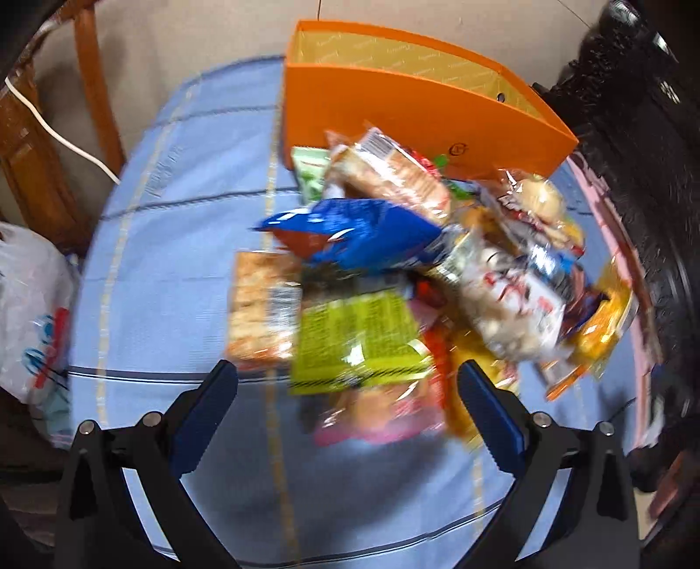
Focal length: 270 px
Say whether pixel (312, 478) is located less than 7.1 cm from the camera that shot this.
No
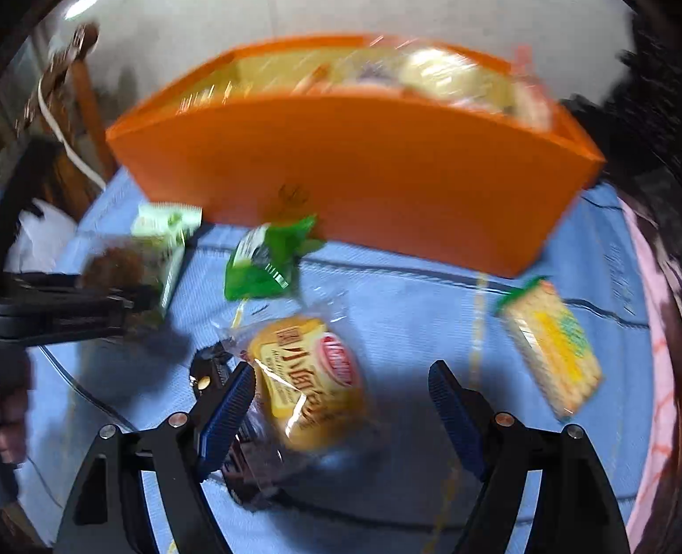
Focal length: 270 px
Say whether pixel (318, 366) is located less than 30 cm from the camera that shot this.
Yes
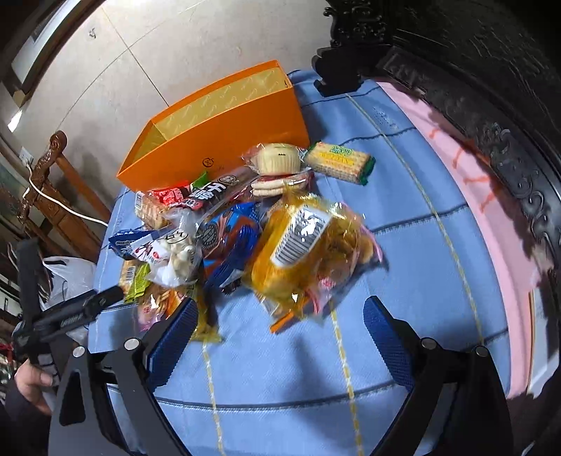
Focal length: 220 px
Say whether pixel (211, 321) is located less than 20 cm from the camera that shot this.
No
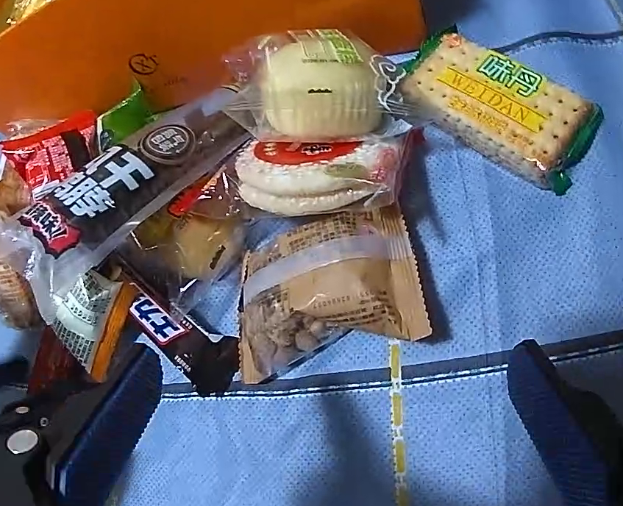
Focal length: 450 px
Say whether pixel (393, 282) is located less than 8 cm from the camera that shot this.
No
